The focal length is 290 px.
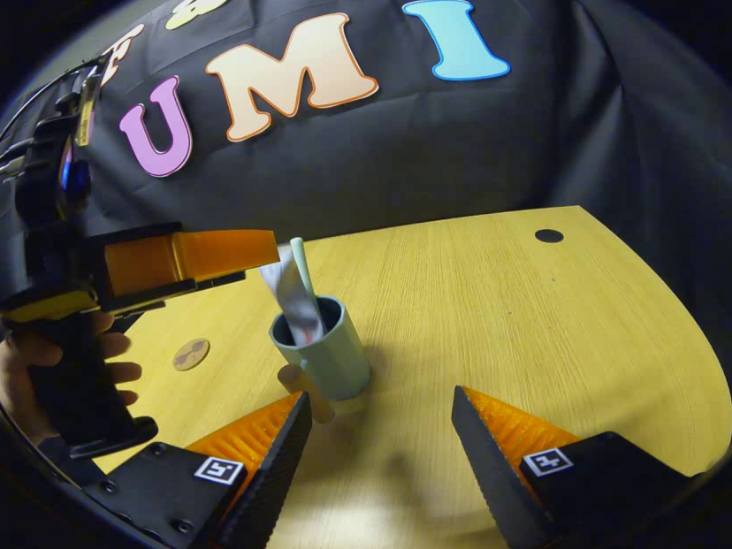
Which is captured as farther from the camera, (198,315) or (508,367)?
(198,315)

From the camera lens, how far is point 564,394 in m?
0.196

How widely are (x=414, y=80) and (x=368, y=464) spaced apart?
2.255ft

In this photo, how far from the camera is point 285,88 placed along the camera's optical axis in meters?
0.472

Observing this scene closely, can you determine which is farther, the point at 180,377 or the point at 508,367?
the point at 180,377

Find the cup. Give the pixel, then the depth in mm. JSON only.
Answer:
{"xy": [324, 354], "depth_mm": 238}

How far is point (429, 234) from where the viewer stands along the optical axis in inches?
22.75

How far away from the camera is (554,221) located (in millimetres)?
493

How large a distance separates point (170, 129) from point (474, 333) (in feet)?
2.828

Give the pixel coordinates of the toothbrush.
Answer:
(301, 263)

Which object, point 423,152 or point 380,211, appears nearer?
point 423,152

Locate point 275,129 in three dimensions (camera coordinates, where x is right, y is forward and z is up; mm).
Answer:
(-208, 536, 370)

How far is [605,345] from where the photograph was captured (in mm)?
220

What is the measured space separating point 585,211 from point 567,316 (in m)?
0.411

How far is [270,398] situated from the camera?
0.292 meters

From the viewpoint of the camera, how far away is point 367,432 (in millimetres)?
227

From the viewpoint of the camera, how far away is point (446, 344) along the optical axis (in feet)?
1.005

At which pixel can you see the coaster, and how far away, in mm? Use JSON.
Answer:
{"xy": [191, 354], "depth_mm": 408}

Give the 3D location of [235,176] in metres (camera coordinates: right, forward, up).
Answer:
(-0.330, 0.616, 0.278)

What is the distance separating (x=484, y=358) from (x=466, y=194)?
1.473 ft
